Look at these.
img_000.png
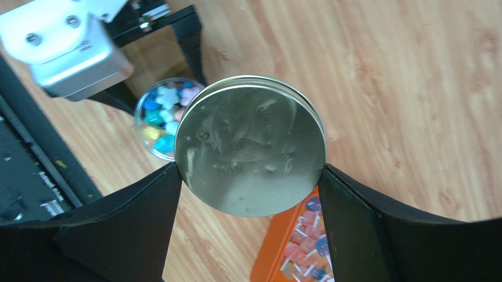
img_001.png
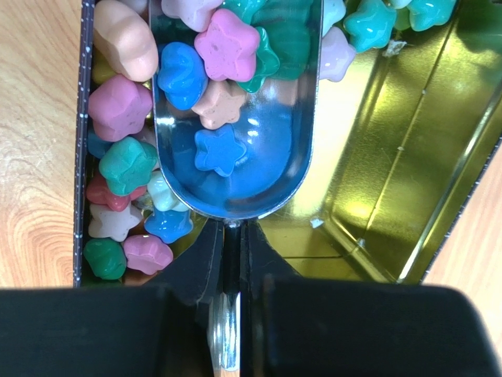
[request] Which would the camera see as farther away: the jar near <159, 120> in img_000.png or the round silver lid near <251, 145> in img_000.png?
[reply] The jar
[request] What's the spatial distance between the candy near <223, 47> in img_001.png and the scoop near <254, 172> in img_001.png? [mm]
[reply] 43 mm
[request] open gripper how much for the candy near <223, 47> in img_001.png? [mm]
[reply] 20 mm
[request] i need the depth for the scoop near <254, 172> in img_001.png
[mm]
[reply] 120 mm
